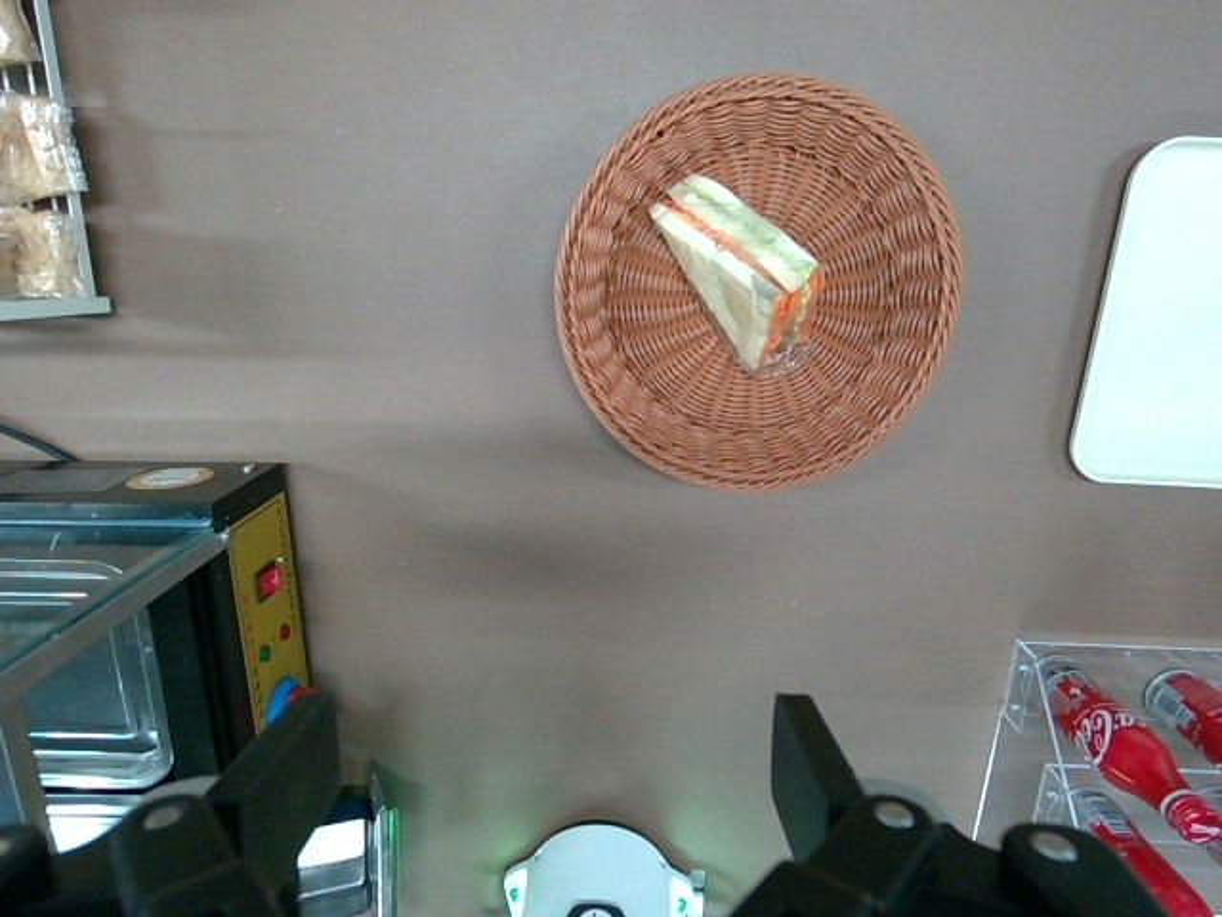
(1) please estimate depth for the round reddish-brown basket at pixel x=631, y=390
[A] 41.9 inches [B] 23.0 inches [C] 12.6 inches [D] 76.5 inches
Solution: B
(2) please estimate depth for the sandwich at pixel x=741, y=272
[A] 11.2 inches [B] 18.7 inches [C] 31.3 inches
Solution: B
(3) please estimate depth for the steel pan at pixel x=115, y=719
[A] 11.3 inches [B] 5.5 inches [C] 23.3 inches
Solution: C
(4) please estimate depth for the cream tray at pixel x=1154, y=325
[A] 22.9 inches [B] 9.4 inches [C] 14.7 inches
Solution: A
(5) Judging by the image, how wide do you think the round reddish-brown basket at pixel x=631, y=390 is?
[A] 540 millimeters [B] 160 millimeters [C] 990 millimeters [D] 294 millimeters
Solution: D
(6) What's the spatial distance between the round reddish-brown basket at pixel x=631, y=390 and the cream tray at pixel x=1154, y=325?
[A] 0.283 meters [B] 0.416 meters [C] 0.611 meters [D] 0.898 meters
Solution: B
